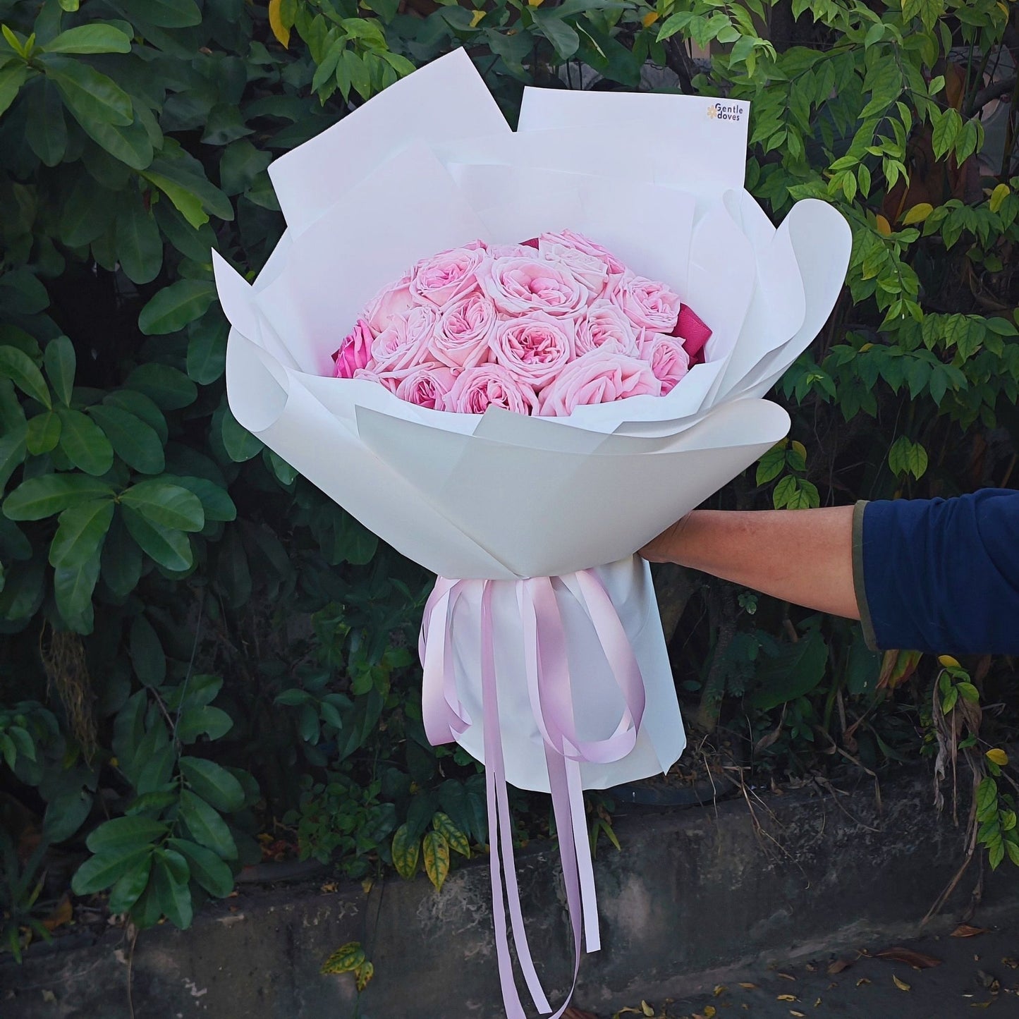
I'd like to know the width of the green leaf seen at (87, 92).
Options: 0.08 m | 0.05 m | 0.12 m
0.05 m
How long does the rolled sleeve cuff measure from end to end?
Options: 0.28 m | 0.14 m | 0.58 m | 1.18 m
0.14 m
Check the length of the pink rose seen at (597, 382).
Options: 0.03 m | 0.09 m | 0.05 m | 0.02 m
0.09 m
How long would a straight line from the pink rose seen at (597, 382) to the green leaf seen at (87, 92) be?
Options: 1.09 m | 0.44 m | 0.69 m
0.69 m
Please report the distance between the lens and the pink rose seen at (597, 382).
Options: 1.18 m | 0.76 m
1.18 m
